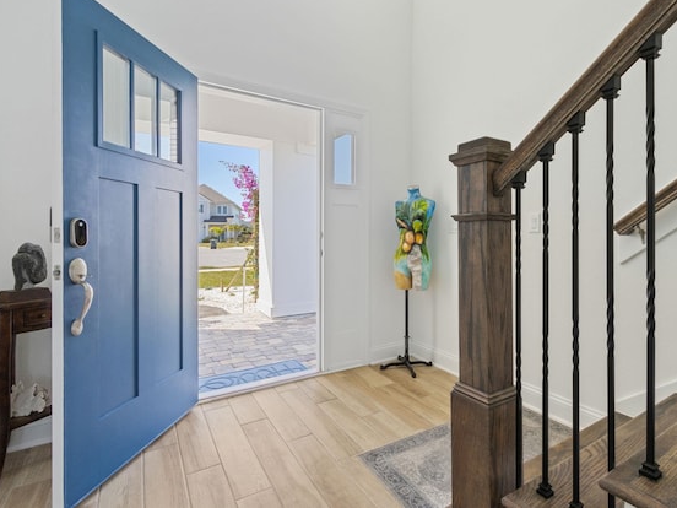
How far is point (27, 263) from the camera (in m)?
1.827
